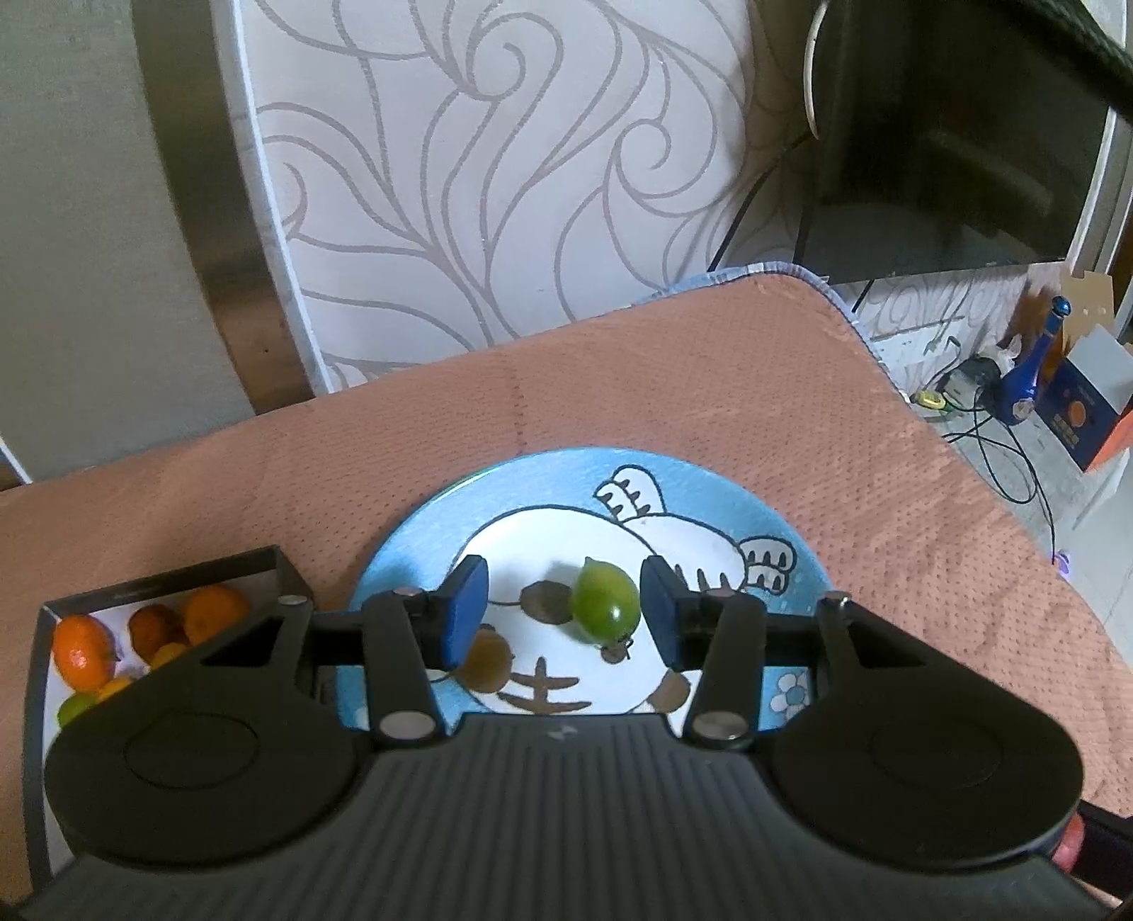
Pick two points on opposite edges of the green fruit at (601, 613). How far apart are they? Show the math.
True span ≈ 3.1 cm
Edge pixels: (590, 637), (622, 570)
Span in pixels = √((622 - 590)² + (637 - 570)²) = 74 px
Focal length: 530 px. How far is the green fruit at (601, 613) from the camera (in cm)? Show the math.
Distance from the camera = focal length · true span / span in pixels = 530 · 3.1 / 74 = 22.2 cm
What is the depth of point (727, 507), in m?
0.242
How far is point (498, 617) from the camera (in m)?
0.227
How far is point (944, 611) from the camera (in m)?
0.220
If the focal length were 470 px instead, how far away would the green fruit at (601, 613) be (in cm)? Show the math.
Distance from the camera = focal length · true span / span in pixels = 470 · 3.1 / 74 = 19.7 cm
